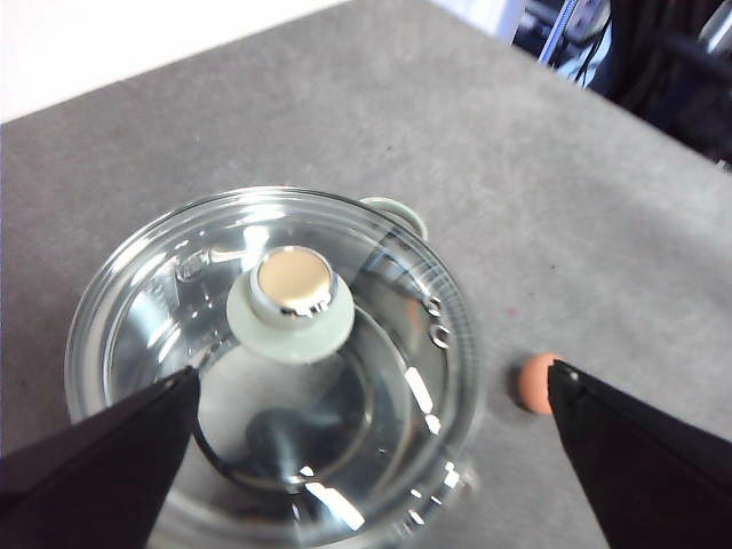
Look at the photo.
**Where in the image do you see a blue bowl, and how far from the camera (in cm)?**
This photo doesn't show any blue bowl.

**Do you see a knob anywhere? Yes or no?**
yes

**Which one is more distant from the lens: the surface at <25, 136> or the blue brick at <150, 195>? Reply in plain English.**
I can't tell, because I don't see any blue brick.

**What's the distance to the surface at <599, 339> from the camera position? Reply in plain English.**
Around 52.7 centimeters.

